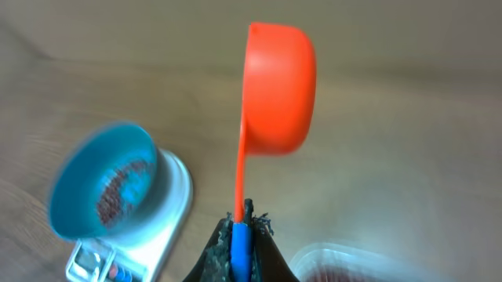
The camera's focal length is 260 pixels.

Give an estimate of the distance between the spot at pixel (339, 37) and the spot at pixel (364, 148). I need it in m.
0.162 m

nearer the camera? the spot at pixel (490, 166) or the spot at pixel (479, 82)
the spot at pixel (490, 166)

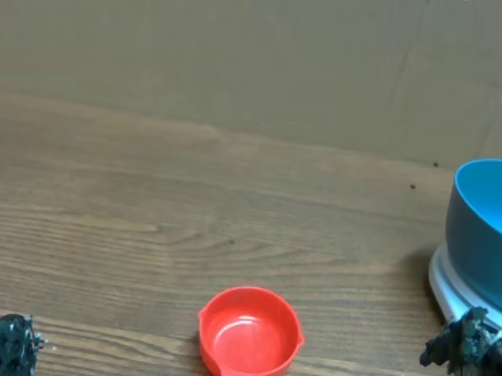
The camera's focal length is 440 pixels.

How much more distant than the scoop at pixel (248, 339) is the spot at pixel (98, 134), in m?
0.239 m

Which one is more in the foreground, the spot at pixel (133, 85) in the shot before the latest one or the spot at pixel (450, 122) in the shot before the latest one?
the spot at pixel (450, 122) in the shot before the latest one

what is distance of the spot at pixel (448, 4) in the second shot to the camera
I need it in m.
0.522 m

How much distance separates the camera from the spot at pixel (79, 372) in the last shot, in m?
0.262 m

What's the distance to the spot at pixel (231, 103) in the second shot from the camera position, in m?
0.596 m

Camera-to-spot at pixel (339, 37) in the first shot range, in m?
0.366 m

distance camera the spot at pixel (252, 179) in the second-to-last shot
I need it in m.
0.375 m

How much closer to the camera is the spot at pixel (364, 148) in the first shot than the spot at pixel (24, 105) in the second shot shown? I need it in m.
0.223 m

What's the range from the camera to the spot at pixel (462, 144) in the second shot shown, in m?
0.611 m

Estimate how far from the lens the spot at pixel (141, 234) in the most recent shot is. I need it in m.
0.384 m

